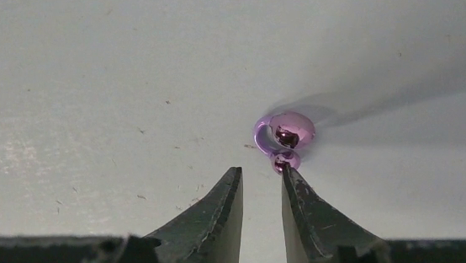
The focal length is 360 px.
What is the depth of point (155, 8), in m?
0.15
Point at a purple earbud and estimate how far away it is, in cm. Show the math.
Location: (283, 130)
Edges: (259, 149), (314, 131)
Apparent size = √((314 − 259)² + (149 − 131)²) = 58 px
True size ≈ 2.6 cm
Distance from the camera = focal length × true size / apparent size = 360 × 2.6 / 58 = 16.1 cm
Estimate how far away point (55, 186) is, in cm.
18.2
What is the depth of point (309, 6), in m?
0.14
